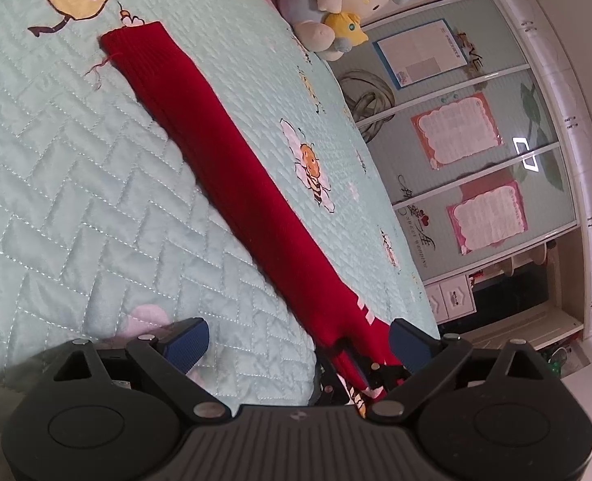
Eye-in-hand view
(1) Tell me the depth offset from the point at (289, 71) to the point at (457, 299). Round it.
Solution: 6 feet
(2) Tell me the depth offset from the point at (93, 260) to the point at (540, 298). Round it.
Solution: 9 feet
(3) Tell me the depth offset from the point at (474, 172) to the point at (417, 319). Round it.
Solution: -4 feet
